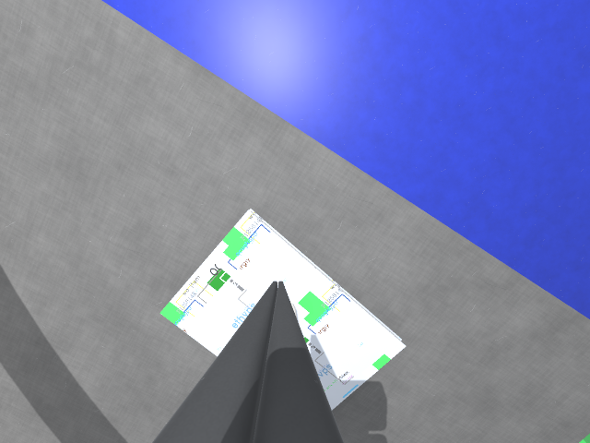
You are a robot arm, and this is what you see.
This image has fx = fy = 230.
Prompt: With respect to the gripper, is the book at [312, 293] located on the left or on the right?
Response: right

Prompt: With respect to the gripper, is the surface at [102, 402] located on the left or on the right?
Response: left

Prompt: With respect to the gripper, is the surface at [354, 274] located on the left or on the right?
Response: right

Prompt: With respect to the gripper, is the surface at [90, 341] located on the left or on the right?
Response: left

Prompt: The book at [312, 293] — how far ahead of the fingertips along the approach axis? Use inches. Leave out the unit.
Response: 4.3

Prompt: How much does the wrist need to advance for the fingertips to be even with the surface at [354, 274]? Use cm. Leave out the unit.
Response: 12.1

